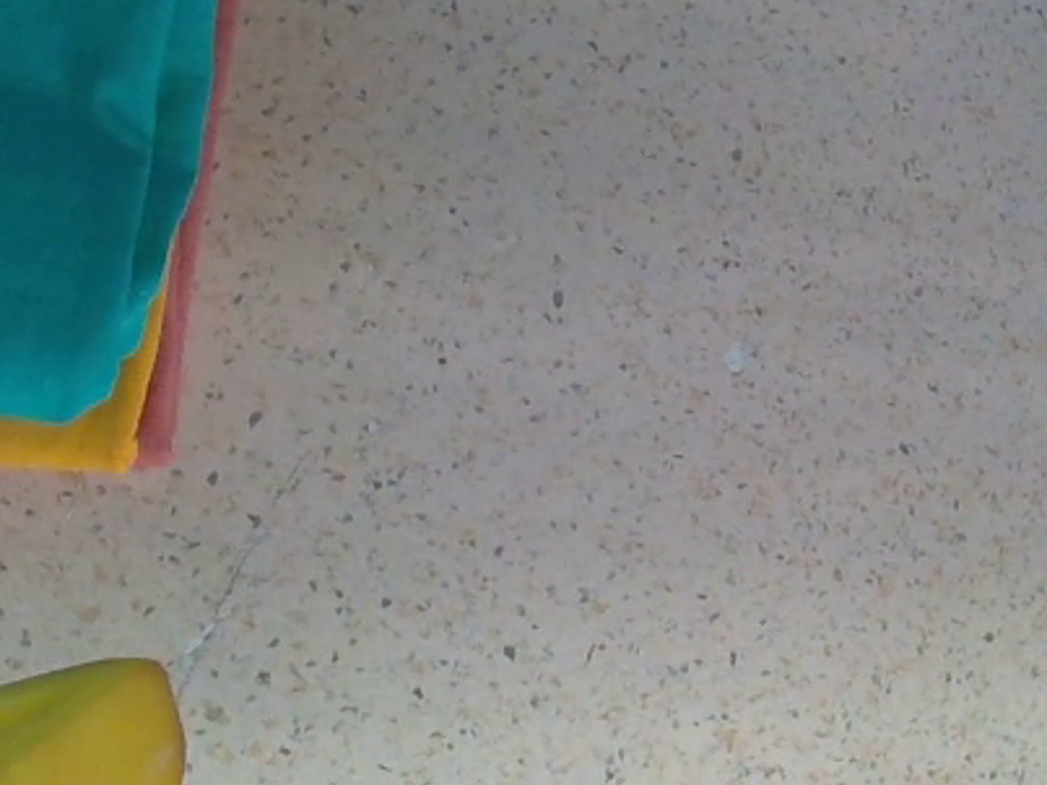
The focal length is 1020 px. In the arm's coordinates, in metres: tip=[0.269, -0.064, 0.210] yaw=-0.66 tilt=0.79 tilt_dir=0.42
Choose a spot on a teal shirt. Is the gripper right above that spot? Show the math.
Teal shirt: pixel (3, 37)
Where the gripper would land: (323, 606)
Gap right in the image ≈ -0.079 m
Gap up in the image ≈ 0.111 m
Image right, in the arm's axes = (cos(yaw), sin(yaw)) = (cos(-0.66), sin(-0.66)) = (0.790, -0.613)
Image up, in the arm's axes = (-sin(yaw), cos(yaw)) = (0.613, 0.790)
Move = gap right × image right + gap up × image up = -0.079 × (0.790, -0.613) + 0.111 × (0.613, 0.790) = (0.006, 0.136) m
Target = tip + move = (0.269, -0.064) + (0.006, 0.136) = (0.275, 0.072) m
Distance to move = √(0.006² + 0.136²) = 0.136 m
Lined up (within 0.02 m)? 0.136 ≥ 0.02, so no
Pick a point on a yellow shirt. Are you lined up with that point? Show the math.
Yellow shirt: pixel (55, 432)
Where the gripper would land: (323, 606)
Gap right in the image ≈ -0.064 m
Gap up in the image ≈ 0.039 m
Image right, in the arm's axes = (cos(yaw), sin(yaw)) = (cos(-0.66), sin(-0.66)) = (0.790, -0.613)
Image up, in the arm's axes = (-sin(yaw), cos(yaw)) = (0.613, 0.790)
Move = gap right × image right + gap up × image up = -0.064 × (0.790, -0.613) + 0.039 × (0.613, 0.790) = (-0.027, 0.070) m
Target = tip + move = (0.269, -0.064) + (-0.027, 0.070) = (0.242, 0.006) m
Distance to move = √((-0.027)² + 0.070²) = 0.075 m
Lined up (within 0.02 m)? 0.075 ≥ 0.02, so no
